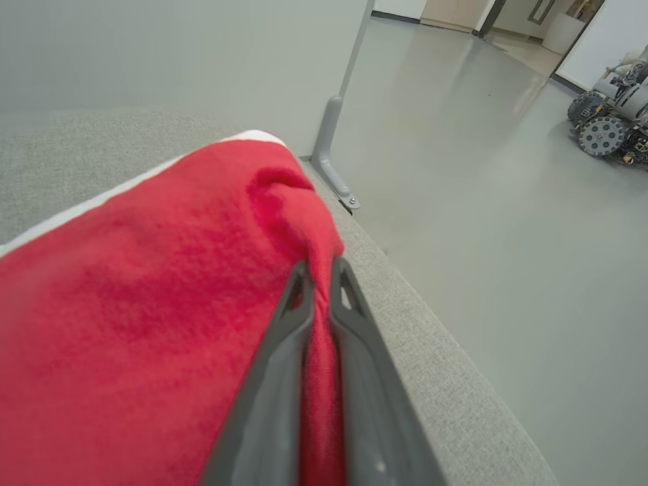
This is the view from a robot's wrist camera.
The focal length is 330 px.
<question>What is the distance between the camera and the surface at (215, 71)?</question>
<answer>That's 58.6 centimetres.</answer>
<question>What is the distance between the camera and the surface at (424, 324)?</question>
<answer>That's 21.6 centimetres.</answer>
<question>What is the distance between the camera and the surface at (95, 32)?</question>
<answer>That's 45.0 centimetres.</answer>
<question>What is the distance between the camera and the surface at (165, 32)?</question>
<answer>That's 50.0 centimetres.</answer>
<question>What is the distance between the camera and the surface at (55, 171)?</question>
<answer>That's 21.8 centimetres.</answer>
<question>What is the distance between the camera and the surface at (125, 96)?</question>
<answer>That's 52.9 centimetres.</answer>
